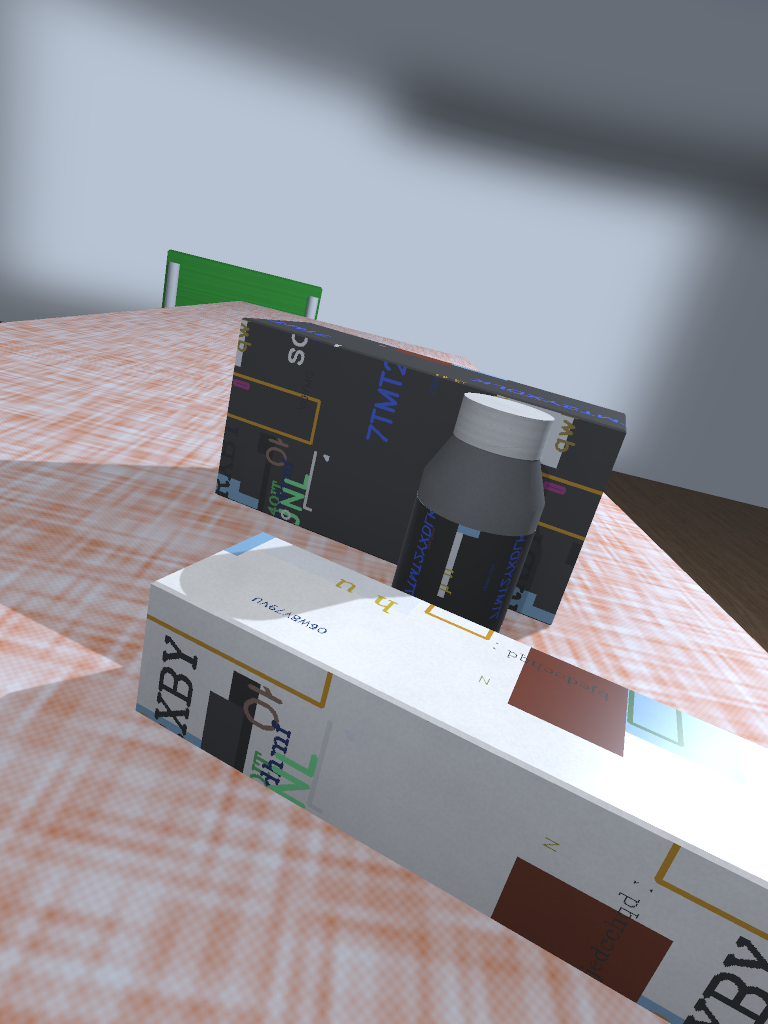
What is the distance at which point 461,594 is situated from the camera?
19.6cm

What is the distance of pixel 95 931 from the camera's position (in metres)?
0.107

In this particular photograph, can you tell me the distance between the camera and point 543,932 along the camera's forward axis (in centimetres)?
12.2

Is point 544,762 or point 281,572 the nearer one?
point 544,762

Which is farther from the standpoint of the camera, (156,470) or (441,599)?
(156,470)

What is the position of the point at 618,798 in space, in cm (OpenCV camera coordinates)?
(4.4, 5.3, 11.3)

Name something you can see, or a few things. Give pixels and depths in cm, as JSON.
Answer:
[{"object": "box", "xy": [373, 437], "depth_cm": 26.6}]

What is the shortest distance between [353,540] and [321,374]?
0.252 feet

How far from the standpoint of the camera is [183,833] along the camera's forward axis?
128mm

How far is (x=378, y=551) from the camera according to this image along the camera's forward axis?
0.279 metres

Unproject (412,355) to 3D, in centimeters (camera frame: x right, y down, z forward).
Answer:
(1.4, -7.7, 29.9)

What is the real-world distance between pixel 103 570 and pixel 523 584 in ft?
0.542

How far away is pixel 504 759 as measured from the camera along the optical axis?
0.382ft

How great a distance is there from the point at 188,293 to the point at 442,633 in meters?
1.721

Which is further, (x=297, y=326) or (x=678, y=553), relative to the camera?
(x=678, y=553)

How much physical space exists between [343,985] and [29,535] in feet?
0.613

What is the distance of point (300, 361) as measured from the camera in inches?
10.60

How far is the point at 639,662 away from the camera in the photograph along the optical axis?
0.812ft
